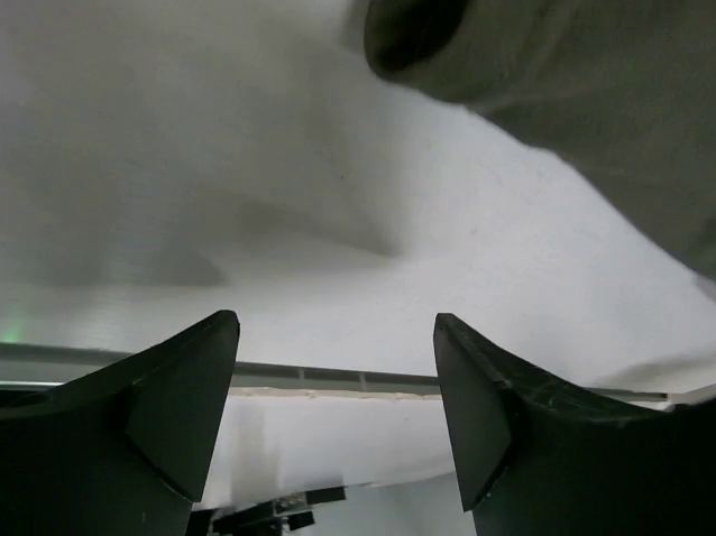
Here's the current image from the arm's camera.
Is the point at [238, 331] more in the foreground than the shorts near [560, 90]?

no

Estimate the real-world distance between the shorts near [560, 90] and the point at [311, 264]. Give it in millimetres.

approximately 95 mm

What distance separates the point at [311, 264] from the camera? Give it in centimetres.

approximately 16.1 cm

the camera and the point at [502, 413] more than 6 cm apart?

yes

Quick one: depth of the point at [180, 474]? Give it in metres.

approximately 0.101 m

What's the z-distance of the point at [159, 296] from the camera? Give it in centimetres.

approximately 15.9 cm

